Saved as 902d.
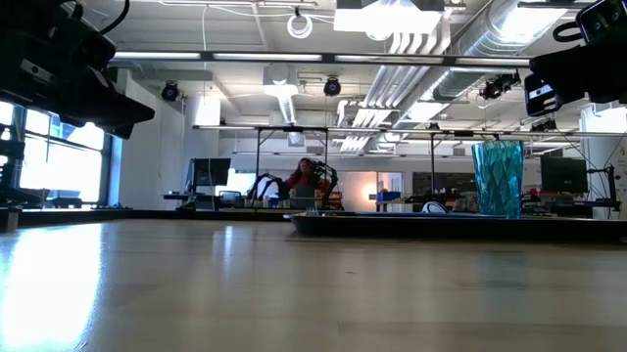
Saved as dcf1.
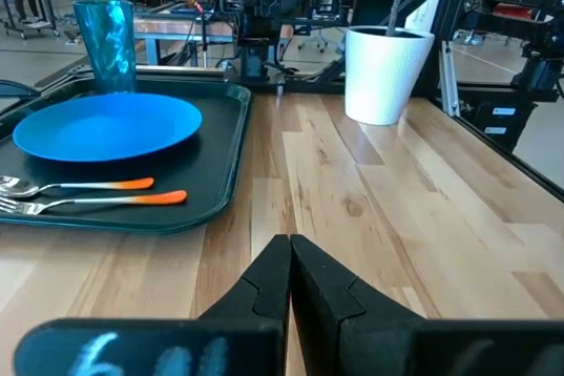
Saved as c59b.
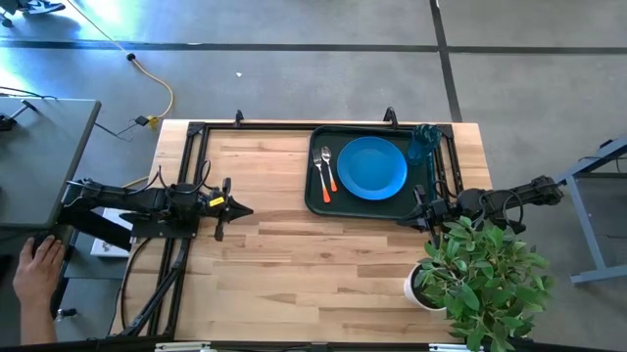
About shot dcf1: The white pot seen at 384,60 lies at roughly five hundred millimetres from the camera.
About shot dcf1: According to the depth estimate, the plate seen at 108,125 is five hundred eighteen millimetres from the camera.
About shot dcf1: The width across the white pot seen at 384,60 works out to one hundred ten millimetres.
